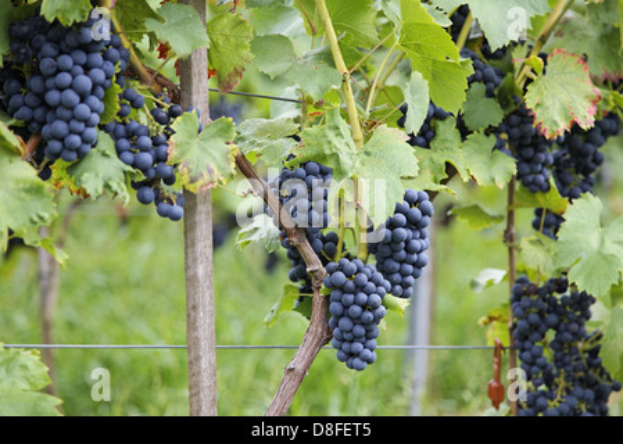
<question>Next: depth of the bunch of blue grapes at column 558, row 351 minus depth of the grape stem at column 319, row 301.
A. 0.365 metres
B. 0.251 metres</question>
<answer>B.</answer>
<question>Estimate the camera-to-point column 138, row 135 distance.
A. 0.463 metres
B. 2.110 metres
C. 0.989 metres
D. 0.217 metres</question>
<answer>C.</answer>
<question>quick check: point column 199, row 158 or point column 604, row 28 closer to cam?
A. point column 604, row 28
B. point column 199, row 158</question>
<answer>B.</answer>
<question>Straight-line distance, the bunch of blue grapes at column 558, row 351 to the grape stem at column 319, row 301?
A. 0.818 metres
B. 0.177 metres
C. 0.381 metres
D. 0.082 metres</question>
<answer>C.</answer>
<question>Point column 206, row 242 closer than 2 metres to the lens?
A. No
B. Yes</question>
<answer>B.</answer>
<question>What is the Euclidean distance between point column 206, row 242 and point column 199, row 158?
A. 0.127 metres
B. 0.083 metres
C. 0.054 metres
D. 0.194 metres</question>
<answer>B.</answer>
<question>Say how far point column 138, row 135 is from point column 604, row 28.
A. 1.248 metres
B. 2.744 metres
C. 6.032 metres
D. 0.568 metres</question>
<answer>D.</answer>
